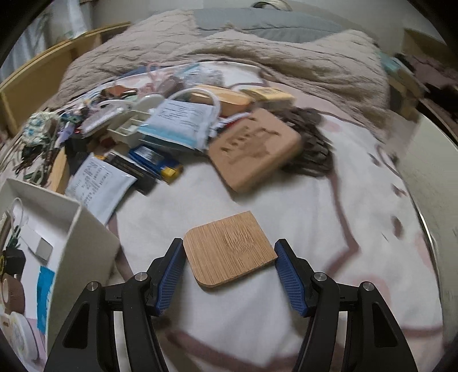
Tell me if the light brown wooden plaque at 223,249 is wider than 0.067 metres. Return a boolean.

false

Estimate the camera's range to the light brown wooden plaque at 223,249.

11 centimetres

